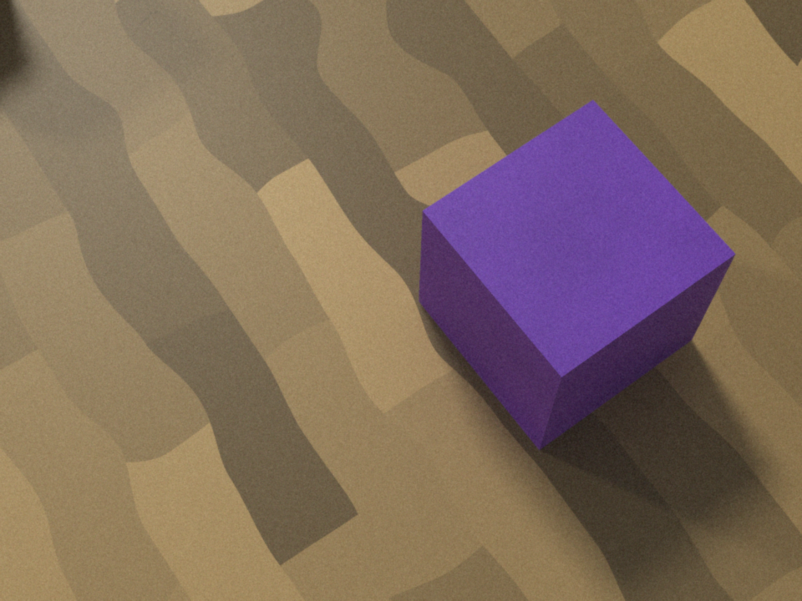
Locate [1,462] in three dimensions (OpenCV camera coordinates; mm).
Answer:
(-94, 38, 330)

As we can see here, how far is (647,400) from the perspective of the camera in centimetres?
33.7

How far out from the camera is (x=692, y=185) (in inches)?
14.23

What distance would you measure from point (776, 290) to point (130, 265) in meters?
0.162

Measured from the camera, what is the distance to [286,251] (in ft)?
1.158

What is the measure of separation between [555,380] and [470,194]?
1.78 inches

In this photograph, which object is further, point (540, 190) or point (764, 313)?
point (764, 313)

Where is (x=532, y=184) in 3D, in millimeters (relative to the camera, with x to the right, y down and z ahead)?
(29, -25, 306)

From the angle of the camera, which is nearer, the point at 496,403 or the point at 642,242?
the point at 642,242

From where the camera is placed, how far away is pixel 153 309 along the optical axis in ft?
1.136

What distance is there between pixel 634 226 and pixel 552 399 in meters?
0.041

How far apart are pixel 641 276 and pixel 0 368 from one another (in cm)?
15.6

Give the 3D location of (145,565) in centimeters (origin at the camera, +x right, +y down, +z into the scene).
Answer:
(-5.8, 6.1, 32.0)

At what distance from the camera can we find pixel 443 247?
306 mm

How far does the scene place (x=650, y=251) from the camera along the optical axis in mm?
300

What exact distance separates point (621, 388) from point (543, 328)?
5.2 cm

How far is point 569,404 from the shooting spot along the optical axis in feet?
1.027

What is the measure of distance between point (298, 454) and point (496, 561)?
0.173 ft

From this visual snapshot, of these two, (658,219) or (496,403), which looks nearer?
(658,219)

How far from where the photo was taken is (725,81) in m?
0.375

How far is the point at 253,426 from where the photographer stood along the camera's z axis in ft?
1.095
